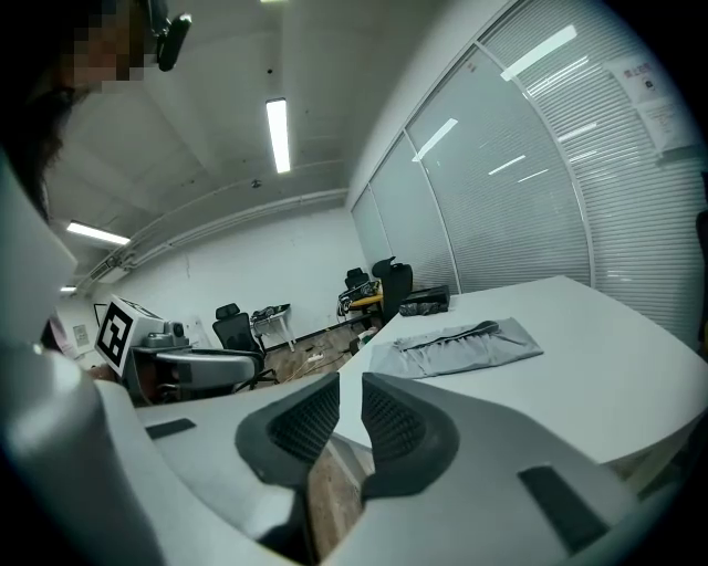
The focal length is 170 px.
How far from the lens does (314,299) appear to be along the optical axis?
3.345 metres

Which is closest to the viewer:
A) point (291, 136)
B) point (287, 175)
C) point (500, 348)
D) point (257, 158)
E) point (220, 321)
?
point (500, 348)

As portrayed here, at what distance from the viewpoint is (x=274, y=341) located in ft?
10.034

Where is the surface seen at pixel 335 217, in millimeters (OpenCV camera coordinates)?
(-402, -1522, 3431)

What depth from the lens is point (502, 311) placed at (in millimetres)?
531

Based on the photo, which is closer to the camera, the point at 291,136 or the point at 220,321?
the point at 220,321

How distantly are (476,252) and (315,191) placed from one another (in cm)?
318.8

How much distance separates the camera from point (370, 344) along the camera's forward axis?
0.683 metres

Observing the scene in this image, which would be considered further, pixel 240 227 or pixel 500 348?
pixel 240 227

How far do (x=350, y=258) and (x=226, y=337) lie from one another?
8.683ft

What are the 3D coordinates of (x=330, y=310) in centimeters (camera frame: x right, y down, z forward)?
(-50.4, 46.8, 344.2)

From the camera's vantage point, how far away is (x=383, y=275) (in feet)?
4.543

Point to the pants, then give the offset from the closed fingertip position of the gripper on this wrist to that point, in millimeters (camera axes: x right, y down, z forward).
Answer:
[464,345], offset (332, 118, 324)

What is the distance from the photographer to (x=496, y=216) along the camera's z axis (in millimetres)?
924

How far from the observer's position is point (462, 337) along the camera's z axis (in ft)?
1.533

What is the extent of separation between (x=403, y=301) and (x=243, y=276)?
317.8 cm

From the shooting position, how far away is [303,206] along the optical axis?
10.683 feet

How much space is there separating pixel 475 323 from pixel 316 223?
11.123ft
